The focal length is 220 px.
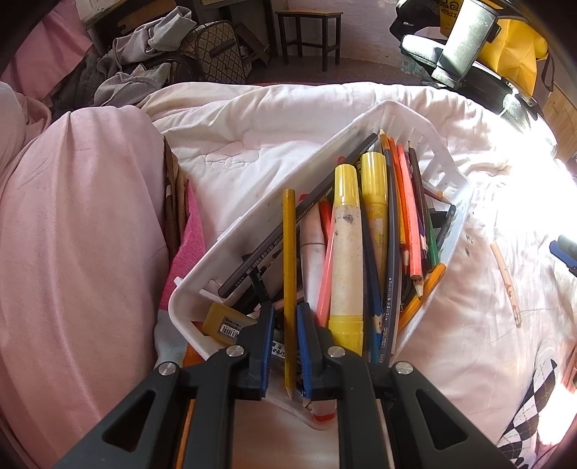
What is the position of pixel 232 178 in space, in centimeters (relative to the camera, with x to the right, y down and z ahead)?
(-5.7, -7.8, 23.2)

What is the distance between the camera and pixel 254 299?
0.159 metres

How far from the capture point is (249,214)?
4.99 inches

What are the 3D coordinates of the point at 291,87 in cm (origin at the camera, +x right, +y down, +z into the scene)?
(0.9, -19.3, 21.4)

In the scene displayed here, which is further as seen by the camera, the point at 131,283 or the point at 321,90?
the point at 321,90

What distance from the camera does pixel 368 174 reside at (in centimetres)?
14.9

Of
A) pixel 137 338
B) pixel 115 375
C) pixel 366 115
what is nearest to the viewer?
pixel 115 375

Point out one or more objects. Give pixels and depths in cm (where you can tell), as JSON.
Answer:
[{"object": "white slotted basket", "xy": [257, 231], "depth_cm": 14.0}, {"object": "yellow pencil", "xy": [289, 274], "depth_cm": 11.7}, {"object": "pink pillow", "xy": [79, 235]}, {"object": "patterned bag", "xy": [220, 54]}, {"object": "stool", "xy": [309, 32]}]

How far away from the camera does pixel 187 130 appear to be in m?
0.230

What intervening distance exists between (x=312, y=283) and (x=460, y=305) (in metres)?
0.175

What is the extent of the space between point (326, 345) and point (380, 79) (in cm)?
154.7

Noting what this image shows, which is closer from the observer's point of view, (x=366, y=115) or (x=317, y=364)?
(x=317, y=364)

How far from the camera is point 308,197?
0.144 metres

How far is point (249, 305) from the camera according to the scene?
0.159 m

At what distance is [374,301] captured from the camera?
12.2 centimetres

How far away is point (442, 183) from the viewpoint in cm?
19.4

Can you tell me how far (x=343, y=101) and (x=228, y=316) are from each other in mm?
241

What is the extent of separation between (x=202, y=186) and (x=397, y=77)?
1598mm
